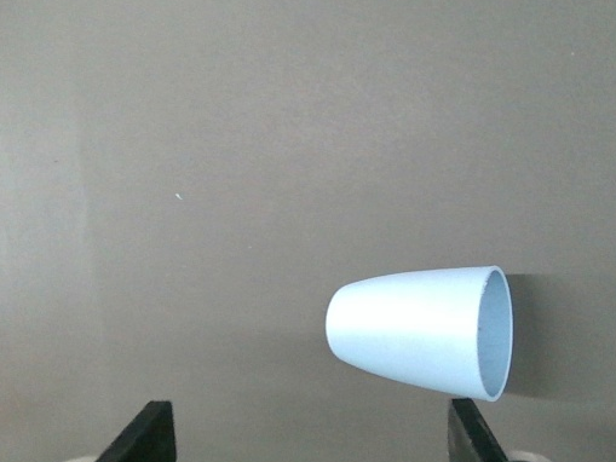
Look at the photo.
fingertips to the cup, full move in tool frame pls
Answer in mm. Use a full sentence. Expressed in the hand's own frame, the displacement to the cup is 59 millimeters to the right, 12 millimeters up and 95 millimeters forward.
